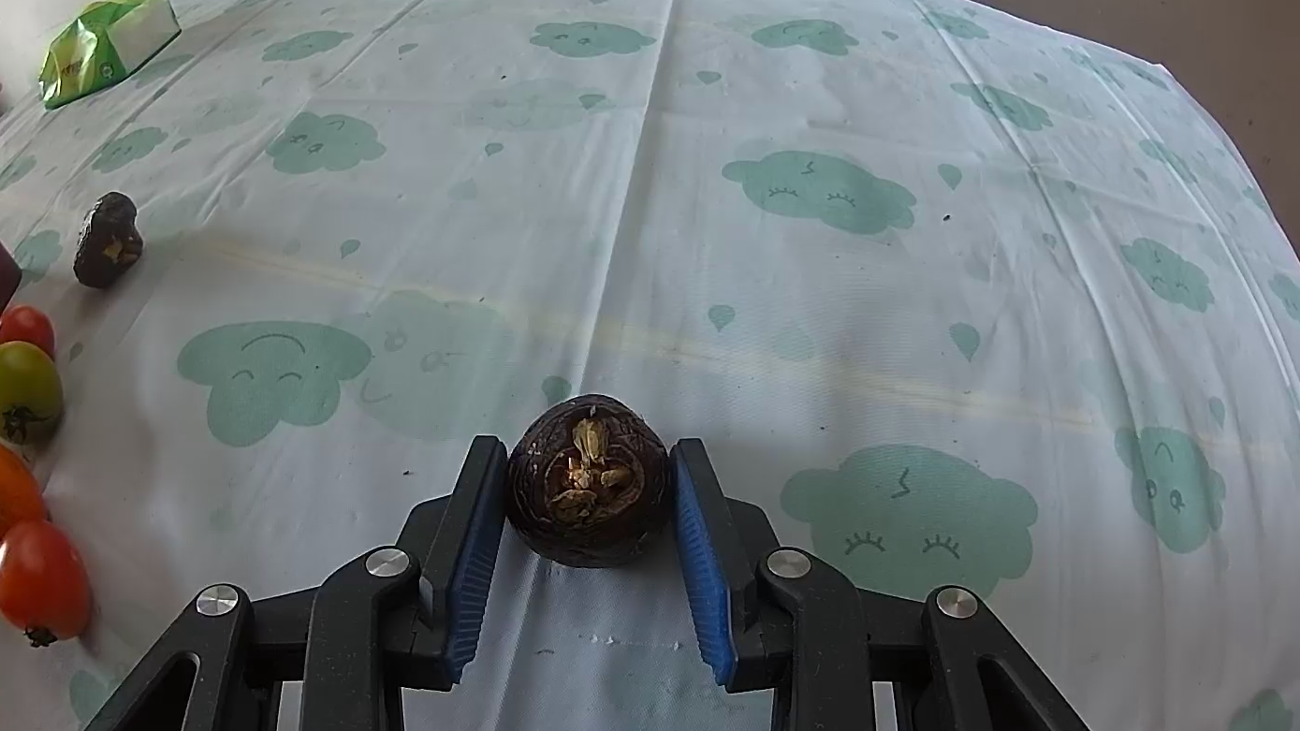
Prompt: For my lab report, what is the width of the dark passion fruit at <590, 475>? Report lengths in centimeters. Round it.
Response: 3 centimetres

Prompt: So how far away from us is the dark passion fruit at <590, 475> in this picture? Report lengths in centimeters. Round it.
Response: Maybe 11 centimetres.

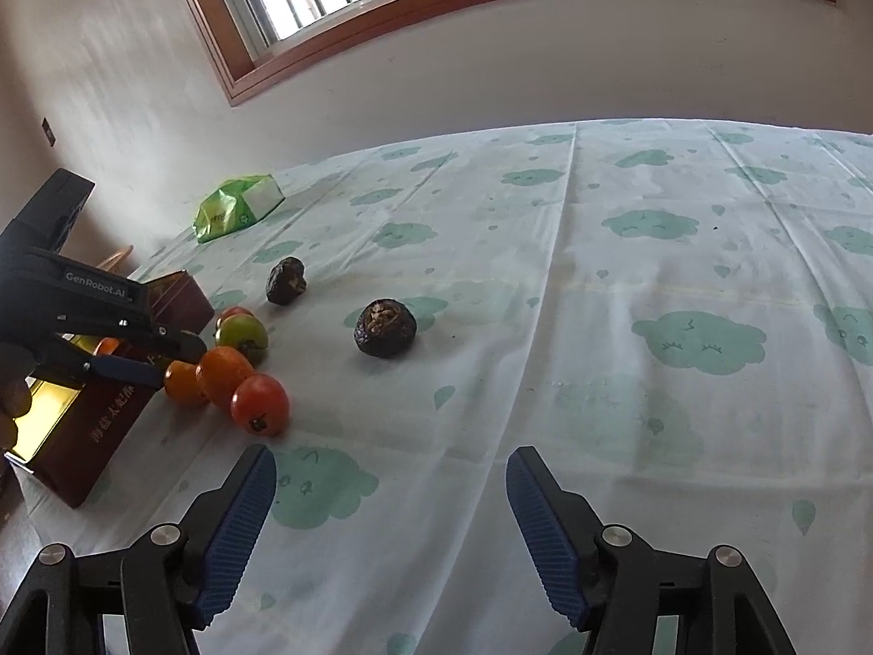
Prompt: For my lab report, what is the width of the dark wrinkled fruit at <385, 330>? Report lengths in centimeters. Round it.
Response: 3 centimetres

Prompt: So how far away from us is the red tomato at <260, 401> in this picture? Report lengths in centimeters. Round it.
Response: Maybe 21 centimetres.

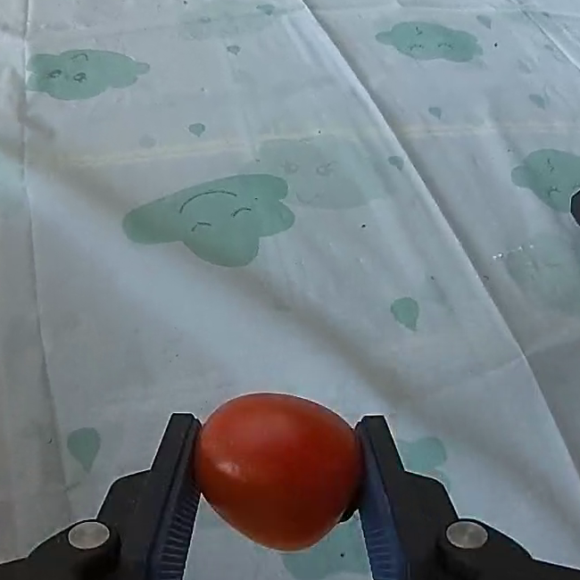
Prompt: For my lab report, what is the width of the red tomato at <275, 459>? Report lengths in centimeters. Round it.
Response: 3 centimetres

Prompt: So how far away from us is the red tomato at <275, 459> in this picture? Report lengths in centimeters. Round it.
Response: Maybe 10 centimetres.

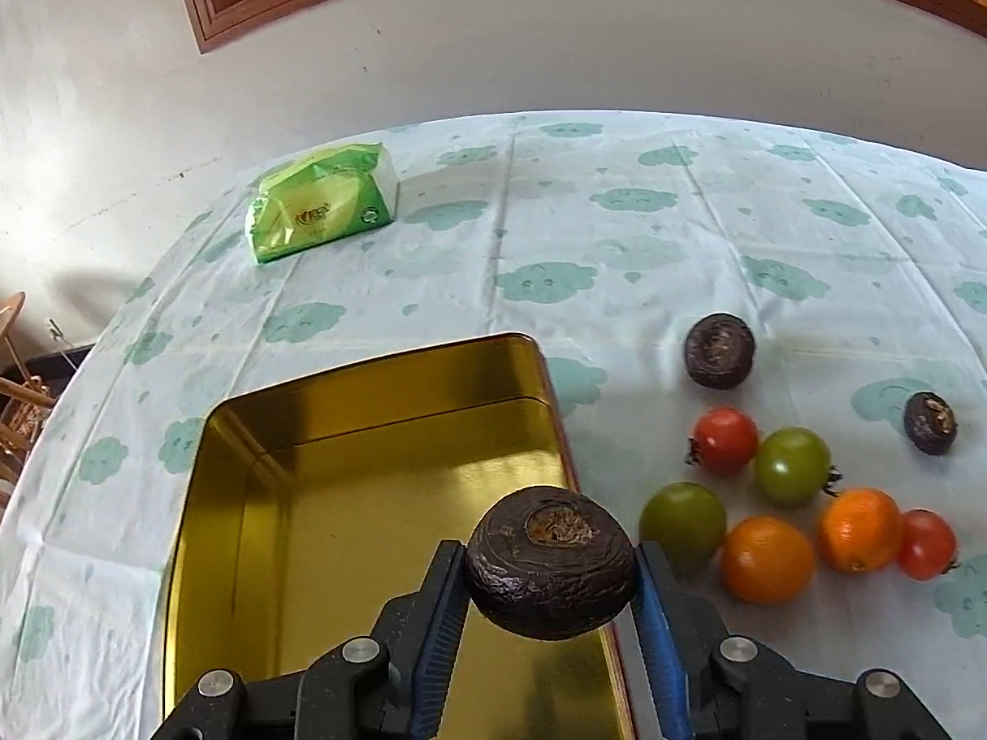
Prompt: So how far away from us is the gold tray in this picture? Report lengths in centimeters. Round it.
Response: Maybe 24 centimetres.

